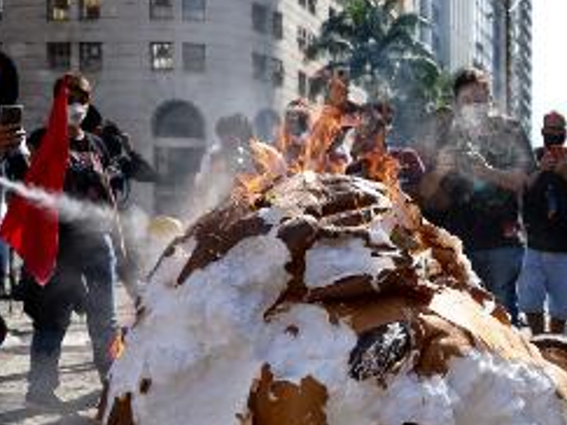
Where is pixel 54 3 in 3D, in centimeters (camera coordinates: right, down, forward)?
(-1085, -996, 5352)

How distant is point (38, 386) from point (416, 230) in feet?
14.1

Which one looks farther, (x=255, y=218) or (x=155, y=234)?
(x=155, y=234)

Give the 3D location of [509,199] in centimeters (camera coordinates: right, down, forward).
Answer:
(167, -9, 780)

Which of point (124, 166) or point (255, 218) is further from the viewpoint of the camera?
point (124, 166)

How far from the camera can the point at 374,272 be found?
2951mm

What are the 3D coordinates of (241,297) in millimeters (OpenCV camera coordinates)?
(-110, 235, 2948)

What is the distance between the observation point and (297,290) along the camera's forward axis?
296cm

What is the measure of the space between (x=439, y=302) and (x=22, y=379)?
591 centimetres

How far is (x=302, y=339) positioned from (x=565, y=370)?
50.5 inches

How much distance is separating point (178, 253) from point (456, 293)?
86cm

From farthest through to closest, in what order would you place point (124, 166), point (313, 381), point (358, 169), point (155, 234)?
point (124, 166) > point (155, 234) > point (358, 169) > point (313, 381)

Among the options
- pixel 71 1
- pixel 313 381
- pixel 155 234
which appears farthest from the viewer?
pixel 71 1

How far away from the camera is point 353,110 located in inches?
177

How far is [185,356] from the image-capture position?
2.92 m

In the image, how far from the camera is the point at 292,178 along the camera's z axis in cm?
332

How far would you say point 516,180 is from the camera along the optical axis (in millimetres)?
7716

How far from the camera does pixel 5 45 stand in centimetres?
5396

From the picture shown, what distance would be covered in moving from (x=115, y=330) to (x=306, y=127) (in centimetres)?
325

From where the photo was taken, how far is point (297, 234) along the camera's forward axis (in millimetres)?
2997

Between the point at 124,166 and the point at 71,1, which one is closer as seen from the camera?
the point at 124,166

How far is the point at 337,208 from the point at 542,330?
6.11 metres

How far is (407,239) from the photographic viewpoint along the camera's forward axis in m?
3.20
